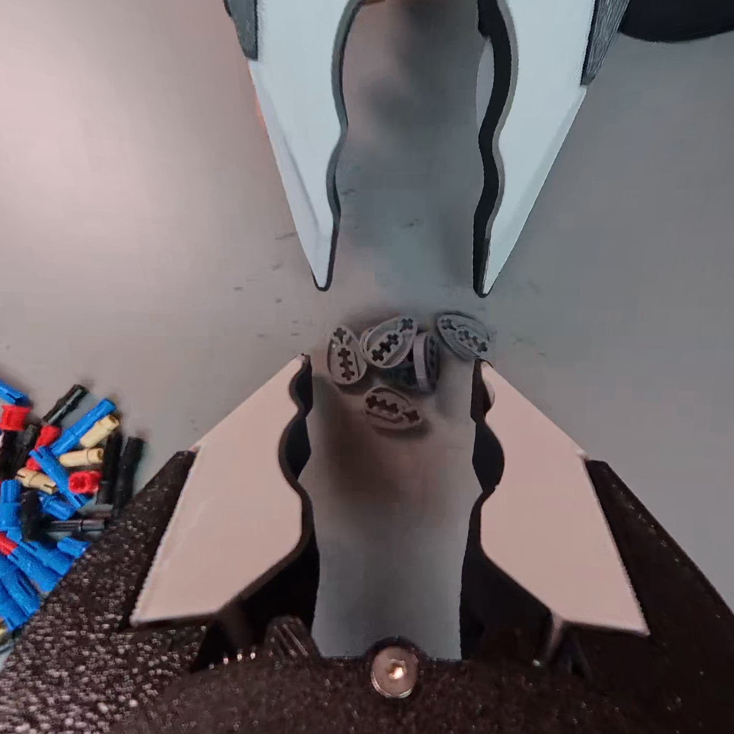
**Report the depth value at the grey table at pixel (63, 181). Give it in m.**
0.175

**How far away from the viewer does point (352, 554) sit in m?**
0.143

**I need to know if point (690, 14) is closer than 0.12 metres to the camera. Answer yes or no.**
No.

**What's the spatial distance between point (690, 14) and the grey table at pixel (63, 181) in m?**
0.275

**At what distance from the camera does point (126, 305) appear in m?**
0.164

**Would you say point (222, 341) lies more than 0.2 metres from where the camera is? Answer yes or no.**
No.

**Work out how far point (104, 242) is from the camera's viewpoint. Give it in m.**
0.170

